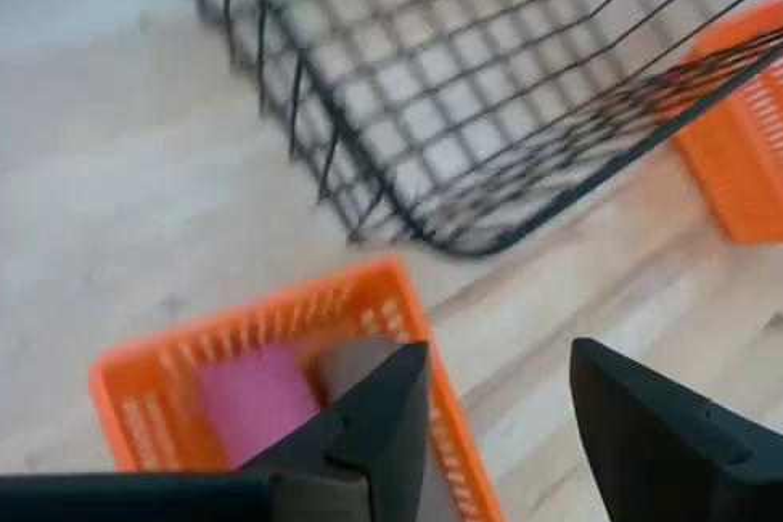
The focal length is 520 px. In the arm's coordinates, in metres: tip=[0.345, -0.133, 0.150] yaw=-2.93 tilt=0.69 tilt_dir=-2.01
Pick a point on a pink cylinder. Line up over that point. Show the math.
Pink cylinder: at (256, 403)
Spot straight below the gripper: (343, 358)
Gap right in the picture ≈ -0.034 m
Gap up in the picture ≈ -0.017 m
Picture right, in the arm's axes = (cos(yaw), sin(yaw)) = (cos(-2.93), sin(-2.93)) = (-0.978, -0.210)
Picture up, in the arm's axes = (-sin(yaw), cos(yaw)) = (0.210, -0.978)
Move = gap right * picture right + gap up * picture up = -0.034 * (-0.978, -0.210) + (-0.017) * (0.210, -0.978) = (0.030, 0.024) m
Target = tip + move = (0.345, -0.133) + (0.030, 0.024) = (0.375, -0.109) m
Length of the move = sqrt(0.030^2 + 0.024^2) = 0.038 m
Lined up before moving (within 0.02 m)? 0.038 >= 0.02, so no
